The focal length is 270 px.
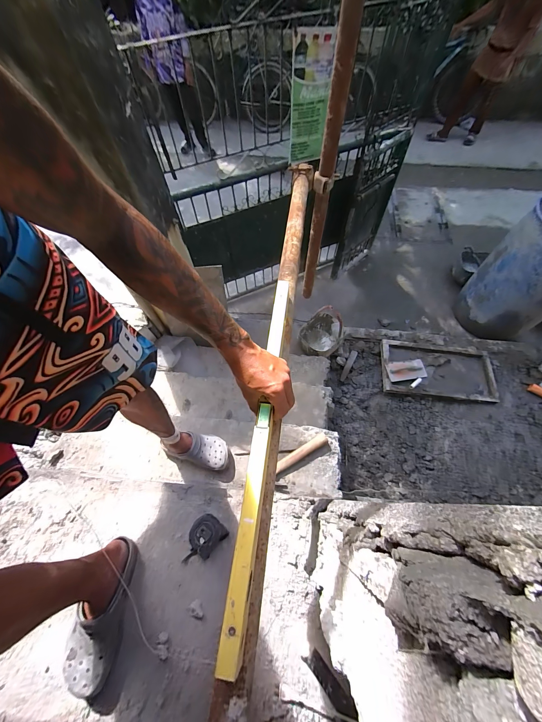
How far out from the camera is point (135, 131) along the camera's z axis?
1044 millimetres

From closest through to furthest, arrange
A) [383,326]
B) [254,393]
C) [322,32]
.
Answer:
[254,393]
[322,32]
[383,326]

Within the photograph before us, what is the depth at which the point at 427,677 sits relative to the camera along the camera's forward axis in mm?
132

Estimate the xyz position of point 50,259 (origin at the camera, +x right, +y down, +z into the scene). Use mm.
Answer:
(-344, -159, 423)

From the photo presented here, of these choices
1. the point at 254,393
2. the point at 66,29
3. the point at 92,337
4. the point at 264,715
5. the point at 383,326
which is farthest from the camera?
the point at 383,326

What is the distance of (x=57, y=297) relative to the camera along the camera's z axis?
1.409ft

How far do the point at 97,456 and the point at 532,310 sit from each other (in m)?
2.570

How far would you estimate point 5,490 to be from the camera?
436 mm

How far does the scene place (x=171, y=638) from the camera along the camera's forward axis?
633 millimetres

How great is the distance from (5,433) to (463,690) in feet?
1.764

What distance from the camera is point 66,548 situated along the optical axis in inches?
28.13

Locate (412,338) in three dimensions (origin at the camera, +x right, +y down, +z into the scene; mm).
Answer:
(1042, -167, 1995)

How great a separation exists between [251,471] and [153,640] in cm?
58.2

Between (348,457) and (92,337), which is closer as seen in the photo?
(92,337)

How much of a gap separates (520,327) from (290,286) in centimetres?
215.5

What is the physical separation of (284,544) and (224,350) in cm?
58.8

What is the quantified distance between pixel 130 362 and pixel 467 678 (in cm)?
61.1

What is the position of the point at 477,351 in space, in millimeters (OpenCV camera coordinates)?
(1479, -66, 1941)

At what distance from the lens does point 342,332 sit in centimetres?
188.1

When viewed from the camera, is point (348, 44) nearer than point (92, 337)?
No

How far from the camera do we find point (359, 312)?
7.393ft

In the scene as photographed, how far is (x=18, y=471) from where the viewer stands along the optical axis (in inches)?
18.49

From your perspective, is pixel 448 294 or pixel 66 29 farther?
pixel 448 294
